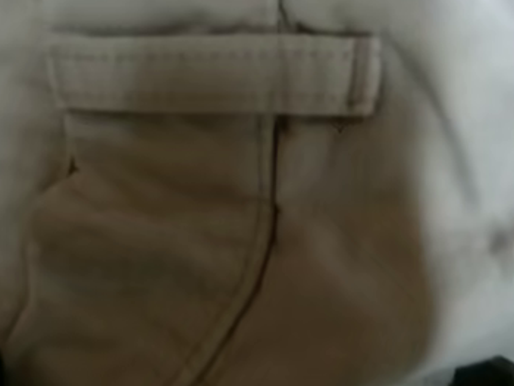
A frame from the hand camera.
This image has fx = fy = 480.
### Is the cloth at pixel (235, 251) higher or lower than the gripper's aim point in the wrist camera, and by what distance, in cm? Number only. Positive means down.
-2.5

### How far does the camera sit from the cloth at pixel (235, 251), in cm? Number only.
8.7

